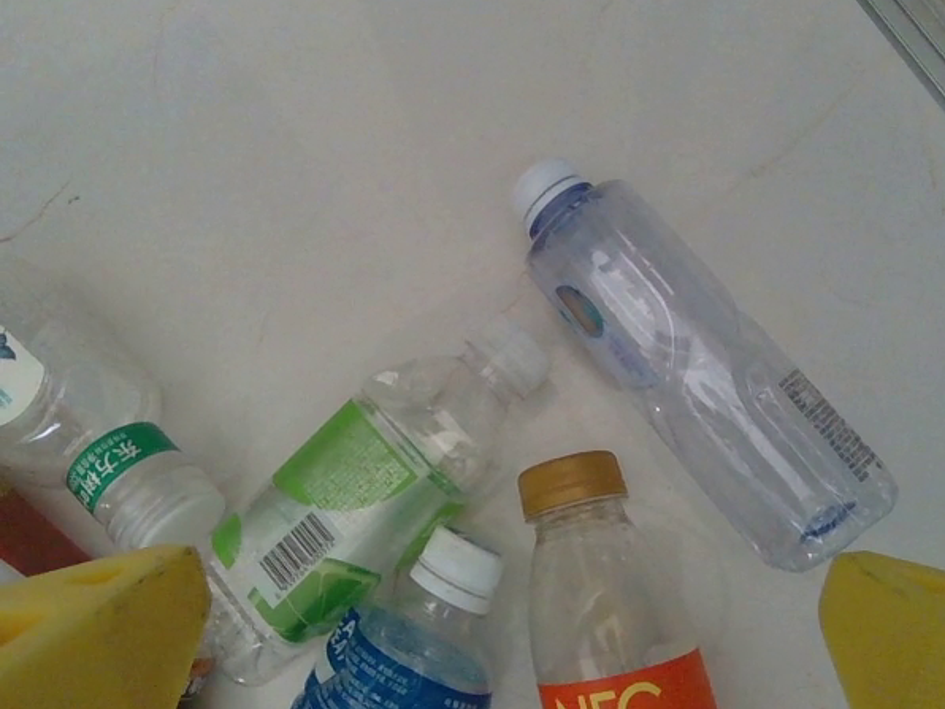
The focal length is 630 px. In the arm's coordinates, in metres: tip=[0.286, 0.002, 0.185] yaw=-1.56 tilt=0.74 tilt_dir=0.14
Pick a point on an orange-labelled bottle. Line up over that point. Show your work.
Orange-labelled bottle: at (619, 662)
Going straight down, the gripper lands at: (554, 547)
Offset right in the picture ~ 0.021 m
Offset up in the picture ~ -0.034 m
Picture right, in the arm's axes = (cos(yaw), sin(yaw)) = (cos(-1.56), sin(-1.56)) = (0.011, -1.000)
Picture up, in the arm's axes = (-sin(yaw), cos(yaw)) = (1.000, 0.011)
Move = offset right * picture right + offset up * picture up = 0.021 * (0.011, -1.000) + (-0.034) * (1.000, 0.011) = (-0.034, -0.021) m
Target = tip + move = (0.286, 0.002) + (-0.034, -0.021) = (0.252, -0.019) m
Length of the move = sqrt((-0.034)**2 + (-0.021)**2) = 0.040 m
Lined up already (within 0.02 m)? 0.040 >= 0.02, so no
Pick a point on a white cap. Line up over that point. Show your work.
White cap: at (455, 570)
Going straight down, the gripper lands at: (554, 547)
Offset right in the picture ~ -0.034 m
Offset up in the picture ~ -0.008 m
Picture right, in the arm's axes = (cos(yaw), sin(yaw)) = (cos(-1.56), sin(-1.56)) = (0.011, -1.000)
Picture up, in the arm's axes = (-sin(yaw), cos(yaw)) = (1.000, 0.011)
Move = offset right * picture right + offset up * picture up = -0.034 * (0.011, -1.000) + (-0.008) * (1.000, 0.011) = (-0.008, 0.034) m
Target = tip + move = (0.286, 0.002) + (-0.008, 0.034) = (0.278, 0.036) m
Length of the move = sqrt((-0.008)**2 + 0.034**2) = 0.035 m
Lined up already (within 0.02 m)? 0.035 >= 0.02, so no
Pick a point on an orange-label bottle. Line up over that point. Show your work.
Orange-label bottle: at (663, 698)
Going straight down, the gripper lands at: (554, 547)
Offset right in the picture ~ 0.034 m
Offset up in the picture ~ -0.043 m
Picture right, in the arm's axes = (cos(yaw), sin(yaw)) = (cos(-1.56), sin(-1.56)) = (0.011, -1.000)
Picture up, in the arm's axes = (-sin(yaw), cos(yaw)) = (1.000, 0.011)
Move = offset right * picture right + offset up * picture up = 0.034 * (0.011, -1.000) + (-0.043) * (1.000, 0.011) = (-0.043, -0.034) m
Target = tip + move = (0.286, 0.002) + (-0.043, -0.034) = (0.243, -0.032) m
Length of the move = sqrt((-0.043)**2 + (-0.034)**2) = 0.055 m
Lined up already (within 0.02 m)? 0.055 >= 0.02, so no
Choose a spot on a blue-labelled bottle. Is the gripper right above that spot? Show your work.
Blue-labelled bottle: at (769, 451)
Going straight down, the gripper lands at: (554, 547)
Offset right in the picture ~ 0.073 m
Offset up in the picture ~ 0.032 m
Picture right, in the arm's axes = (cos(yaw), sin(yaw)) = (cos(-1.56), sin(-1.56)) = (0.011, -1.000)
Picture up, in the arm's axes = (-sin(yaw), cos(yaw)) = (1.000, 0.011)
Move = offset right * picture right + offset up * picture up = 0.073 * (0.011, -1.000) + 0.032 * (1.000, 0.011) = (0.033, -0.073) m
Target = tip + move = (0.286, 0.002) + (0.033, -0.073) = (0.319, -0.071) m
Length of the move = sqrt(0.033**2 + (-0.073)**2) = 0.080 m
Lined up (within 0.02 m)? 0.080 >= 0.02, so no
